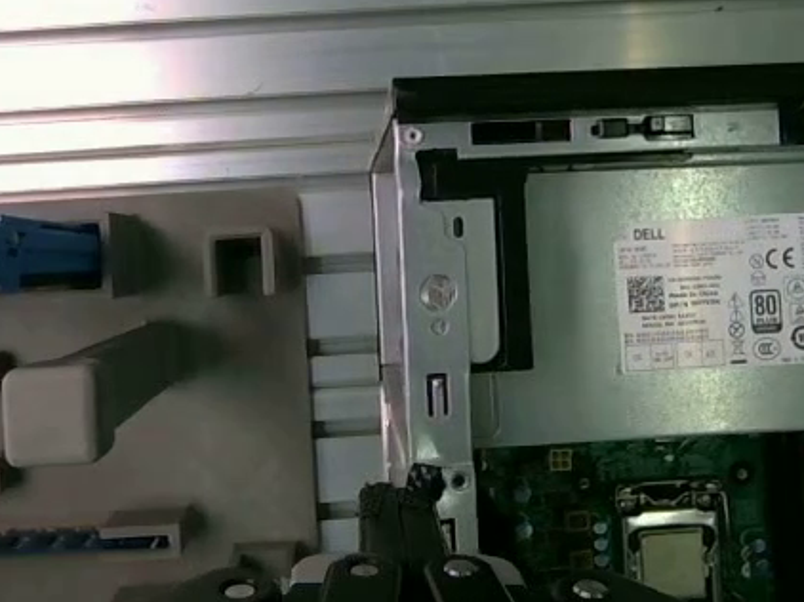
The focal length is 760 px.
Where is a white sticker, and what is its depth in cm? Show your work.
Pixel: (785, 288)
Endpoints: (748, 217), (756, 364)
Size in the image = √((756 − 748)² + (364 − 217)²) = 147 px
True size ≈ 4.1 cm
Depth = focal length × true size ÷ size in the image = 760 × 4.1 ÷ 147 = 21.2 cm
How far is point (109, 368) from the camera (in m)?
0.25
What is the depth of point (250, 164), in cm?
36.8
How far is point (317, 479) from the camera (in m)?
0.36
